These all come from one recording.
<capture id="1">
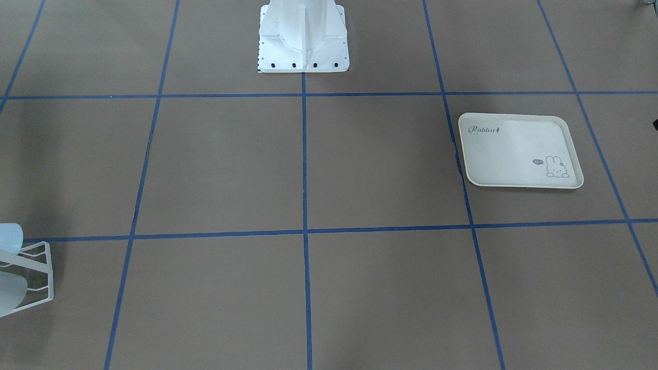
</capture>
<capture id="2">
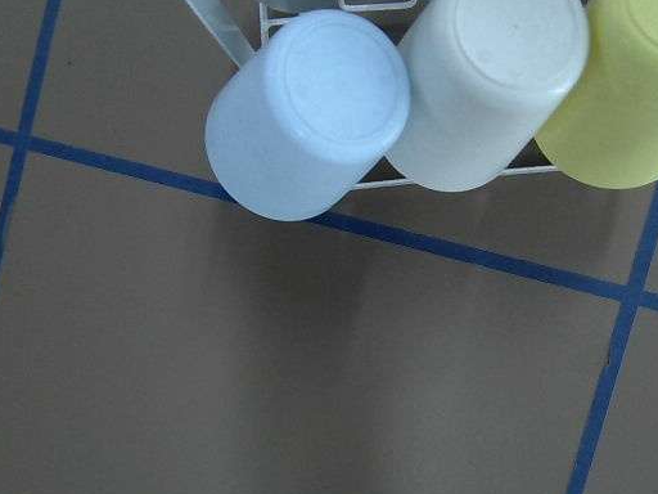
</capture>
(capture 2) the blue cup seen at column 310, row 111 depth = 20.8 centimeters.
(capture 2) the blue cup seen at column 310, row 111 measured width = 6.0 centimeters.
